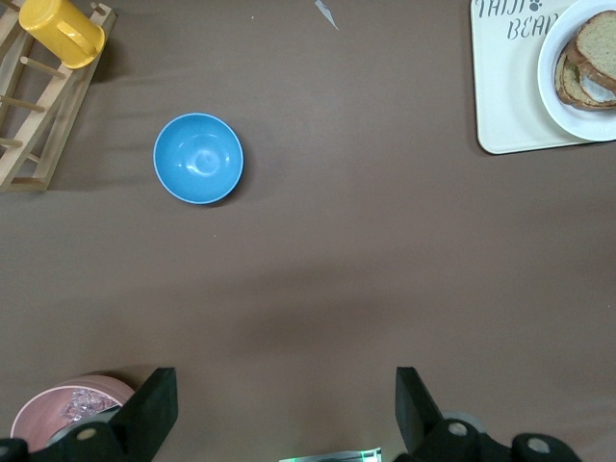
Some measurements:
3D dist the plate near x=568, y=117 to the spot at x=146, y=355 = 33 inches
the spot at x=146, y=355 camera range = 26 inches
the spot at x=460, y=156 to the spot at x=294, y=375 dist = 19 inches
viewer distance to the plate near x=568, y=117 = 24 inches
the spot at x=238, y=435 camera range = 27 inches
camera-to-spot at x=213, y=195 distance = 23 inches
